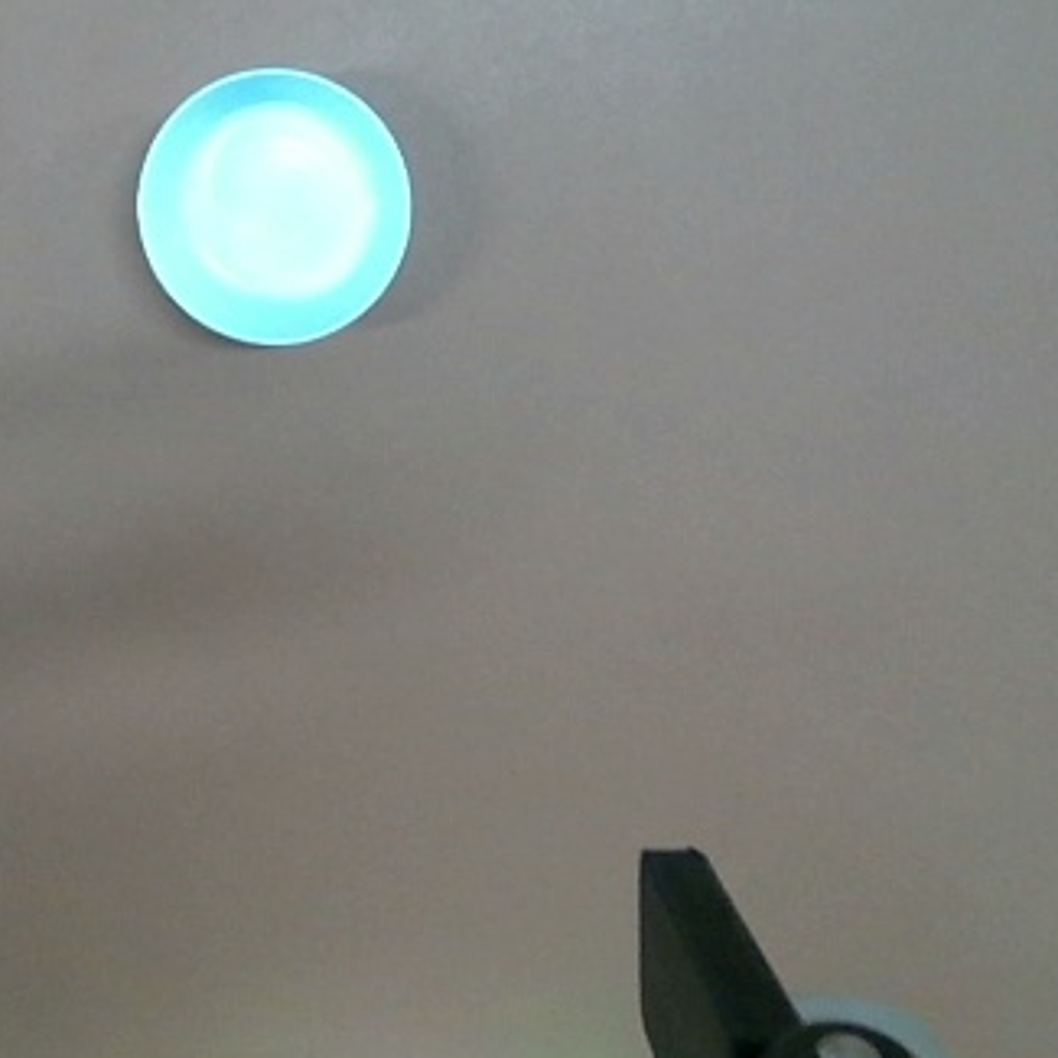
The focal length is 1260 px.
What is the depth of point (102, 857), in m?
0.66
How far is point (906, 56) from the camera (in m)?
0.58
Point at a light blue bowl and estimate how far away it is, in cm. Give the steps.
Position in the image: (275, 183)
Edges: (273, 69), (273, 343)
Size in pixels = 343 - 69 = 274 px
Real size ~ 12.1 cm
Depth = focal length * real size / size in pixels = 1260 * 12.1 / 274 = 55.6 cm
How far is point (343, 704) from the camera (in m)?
0.65
